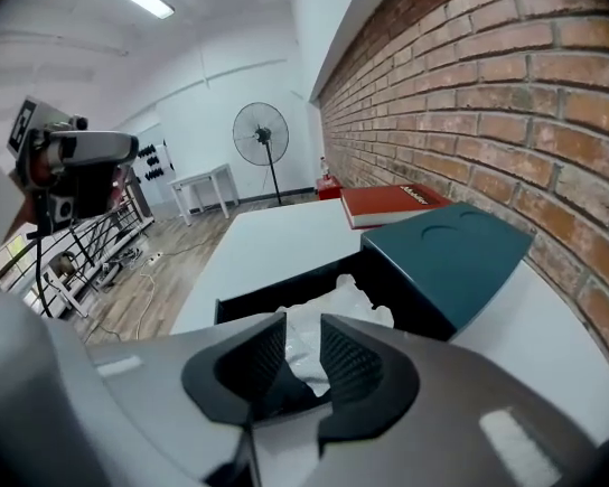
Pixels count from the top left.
Could you estimate how far point 197,241 is from the camera (m)? Answer: 2.00
depth of point 309,176
[m] Answer: 2.63
Work out how far point 280,214 is from the camera's viewpoint. [m] Answer: 0.46
From where this photo was taken, how far away is point 335,134 (m)? Answer: 1.46
Distance of point 258,144 from the lens (m)? Answer: 1.89
